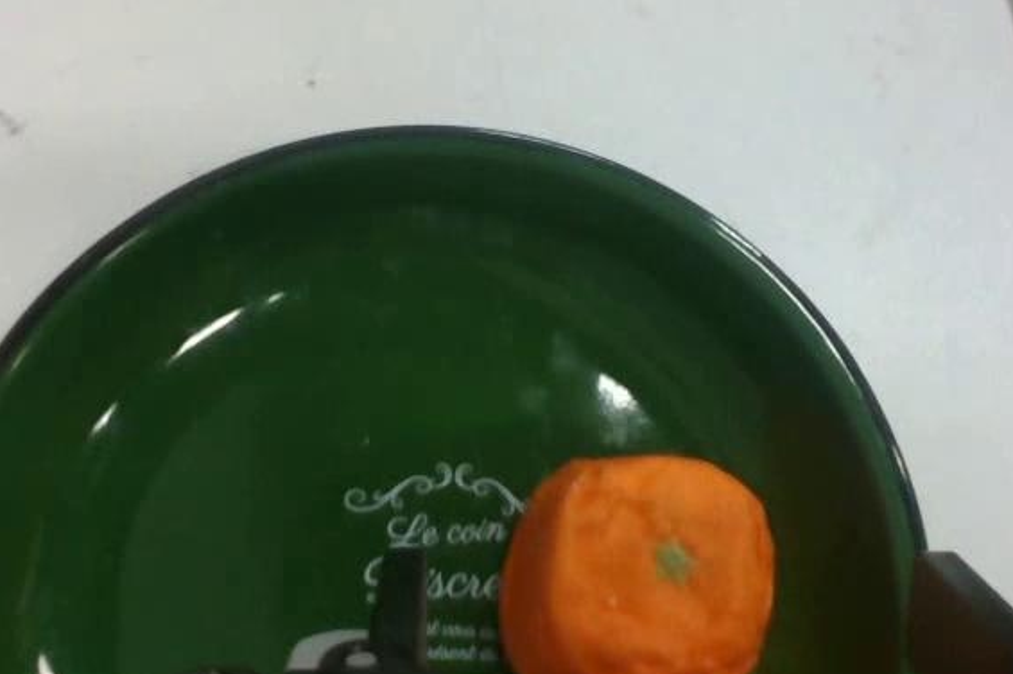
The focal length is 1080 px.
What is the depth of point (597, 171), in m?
0.272
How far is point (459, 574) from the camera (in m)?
0.268
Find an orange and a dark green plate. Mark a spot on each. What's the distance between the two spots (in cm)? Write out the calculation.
Orange: pixel (637, 590), depth ≈ 21.9 cm
Dark green plate: pixel (233, 474), depth ≈ 27.4 cm
Gap across the image ≈ 9.6 cm
Depth gap = 27.4 − 21.9 = 5.5 cm
Straight-line distance = √(gap across the image² + depth gap²) = √(9.6² + 5.5²) = 11.1 cm
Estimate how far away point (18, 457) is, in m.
0.253
